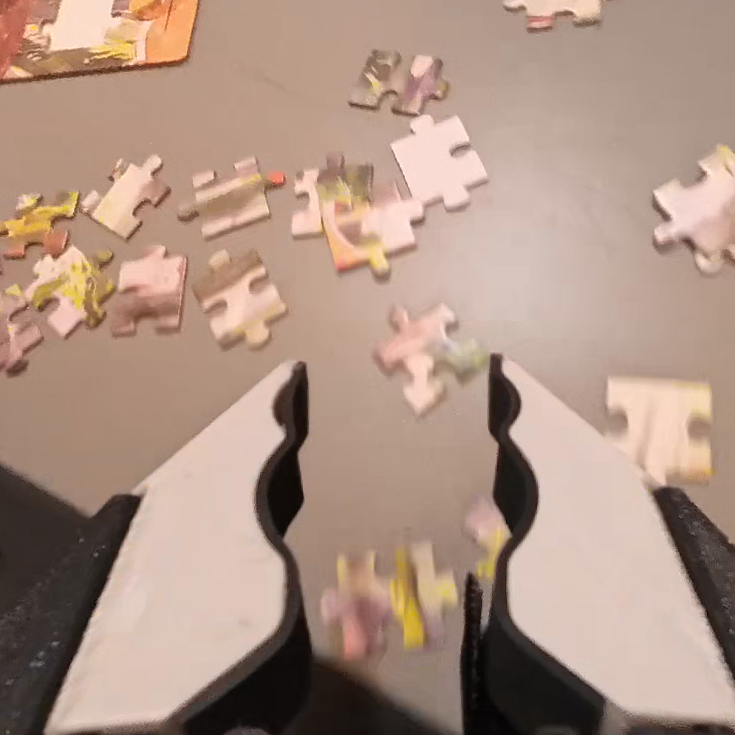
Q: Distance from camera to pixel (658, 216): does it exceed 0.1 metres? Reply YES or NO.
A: YES
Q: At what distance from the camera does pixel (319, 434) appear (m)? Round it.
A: Approximately 0.22 metres
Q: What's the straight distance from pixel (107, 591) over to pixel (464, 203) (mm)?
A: Approximately 210 millimetres
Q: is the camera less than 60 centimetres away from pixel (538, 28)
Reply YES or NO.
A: YES
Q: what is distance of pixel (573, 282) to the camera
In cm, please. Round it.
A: Approximately 22 centimetres
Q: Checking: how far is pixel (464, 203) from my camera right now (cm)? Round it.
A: Approximately 25 centimetres
